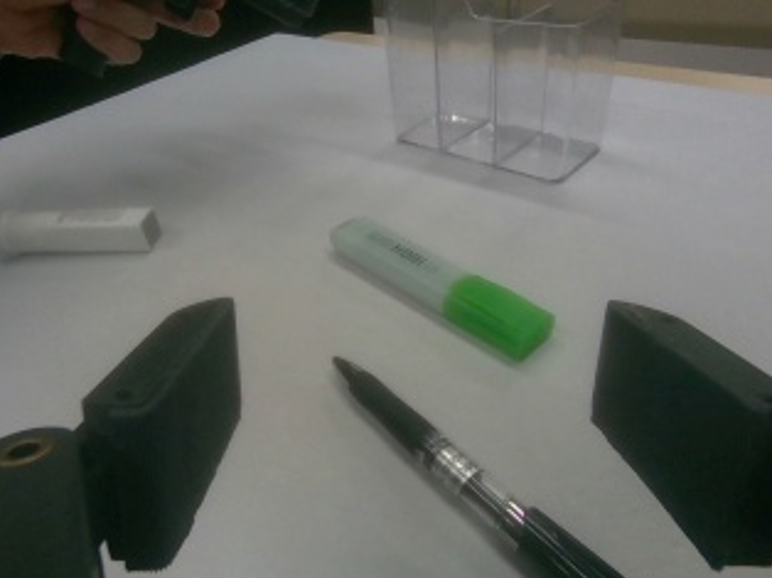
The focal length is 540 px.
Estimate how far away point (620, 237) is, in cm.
26.6
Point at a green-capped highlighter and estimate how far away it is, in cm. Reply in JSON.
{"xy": [475, 301], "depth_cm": 22.0}
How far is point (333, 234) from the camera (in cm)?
27.5
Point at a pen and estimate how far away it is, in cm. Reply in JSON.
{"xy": [547, 547], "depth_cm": 14.6}
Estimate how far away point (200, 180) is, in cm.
36.9
